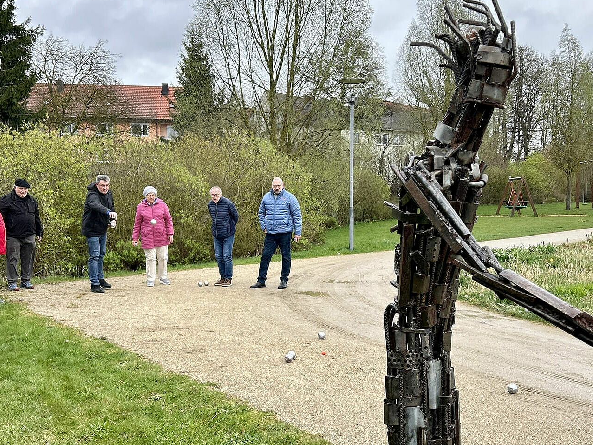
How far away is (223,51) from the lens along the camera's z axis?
23.9 metres

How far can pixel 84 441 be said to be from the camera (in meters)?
4.35

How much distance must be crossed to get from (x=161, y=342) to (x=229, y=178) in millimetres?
9854

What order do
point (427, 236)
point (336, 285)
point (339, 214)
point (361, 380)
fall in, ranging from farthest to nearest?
point (339, 214) → point (336, 285) → point (361, 380) → point (427, 236)

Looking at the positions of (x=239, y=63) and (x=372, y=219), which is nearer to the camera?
(x=239, y=63)

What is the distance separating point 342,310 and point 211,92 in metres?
18.9

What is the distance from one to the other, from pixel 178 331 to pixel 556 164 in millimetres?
35969

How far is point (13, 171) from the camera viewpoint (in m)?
12.1

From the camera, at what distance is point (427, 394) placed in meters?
2.73

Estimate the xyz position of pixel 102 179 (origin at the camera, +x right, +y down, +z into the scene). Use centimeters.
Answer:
(-372, -82, 1048)

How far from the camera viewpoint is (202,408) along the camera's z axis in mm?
4934

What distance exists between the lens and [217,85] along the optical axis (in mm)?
24441

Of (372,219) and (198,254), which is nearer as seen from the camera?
(198,254)

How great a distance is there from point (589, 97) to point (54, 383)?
39687mm

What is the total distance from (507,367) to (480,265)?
4428 mm

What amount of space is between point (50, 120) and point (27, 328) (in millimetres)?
21960

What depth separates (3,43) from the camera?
24.7 metres

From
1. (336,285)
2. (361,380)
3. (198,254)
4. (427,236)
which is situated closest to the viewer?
(427,236)

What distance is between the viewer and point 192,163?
1619cm

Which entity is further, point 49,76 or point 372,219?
point 372,219

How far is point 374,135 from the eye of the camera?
28450 millimetres

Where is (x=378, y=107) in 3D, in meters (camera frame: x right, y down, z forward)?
(4.04, -5.70, 26.49)

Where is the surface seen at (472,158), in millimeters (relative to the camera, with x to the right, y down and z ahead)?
(894, -326, 2698)
